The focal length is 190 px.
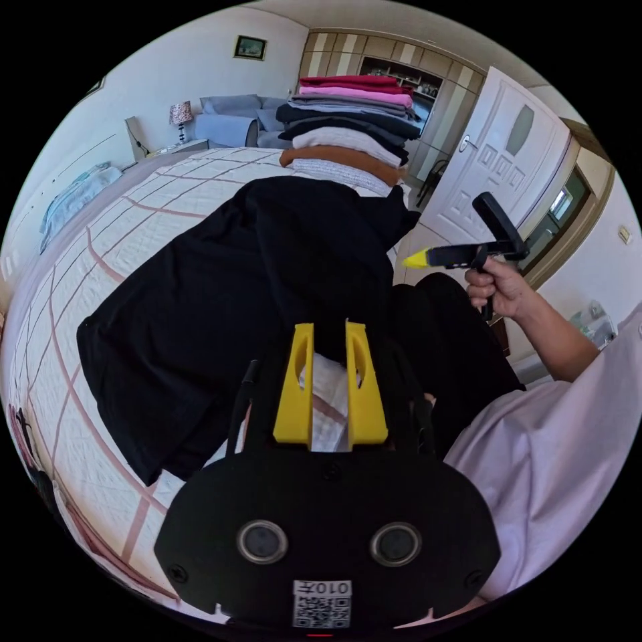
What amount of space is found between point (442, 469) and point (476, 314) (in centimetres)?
40.1

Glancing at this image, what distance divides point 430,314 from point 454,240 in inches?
84.00

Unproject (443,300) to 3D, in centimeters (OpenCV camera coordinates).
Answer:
(25.0, -5.6, 34.2)

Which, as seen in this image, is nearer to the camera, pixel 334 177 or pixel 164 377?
pixel 164 377

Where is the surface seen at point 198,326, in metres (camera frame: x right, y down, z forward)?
(-0.135, -0.002, 0.178)

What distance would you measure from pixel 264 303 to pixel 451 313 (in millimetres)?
342

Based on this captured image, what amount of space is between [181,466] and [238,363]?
12.0 cm

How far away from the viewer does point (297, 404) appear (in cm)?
7.2

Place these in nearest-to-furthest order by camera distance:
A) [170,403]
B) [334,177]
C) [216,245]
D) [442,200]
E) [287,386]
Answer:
[287,386], [170,403], [216,245], [334,177], [442,200]

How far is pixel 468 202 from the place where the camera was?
1.280 meters

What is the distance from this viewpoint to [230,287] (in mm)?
204

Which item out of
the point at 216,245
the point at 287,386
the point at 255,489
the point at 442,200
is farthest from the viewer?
the point at 442,200

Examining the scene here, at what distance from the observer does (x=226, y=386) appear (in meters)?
0.160

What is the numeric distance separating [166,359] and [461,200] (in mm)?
2317

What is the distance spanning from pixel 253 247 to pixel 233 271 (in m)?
0.056

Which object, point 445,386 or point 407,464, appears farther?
point 445,386

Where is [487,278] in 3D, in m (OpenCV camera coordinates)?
(0.228, -0.068, 0.197)

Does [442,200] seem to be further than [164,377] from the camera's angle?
Yes

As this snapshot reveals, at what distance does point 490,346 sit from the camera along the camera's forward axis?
0.284 meters

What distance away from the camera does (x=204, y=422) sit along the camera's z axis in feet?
0.458

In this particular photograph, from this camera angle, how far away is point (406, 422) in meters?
0.064

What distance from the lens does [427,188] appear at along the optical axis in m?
1.974

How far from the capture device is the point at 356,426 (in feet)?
0.210
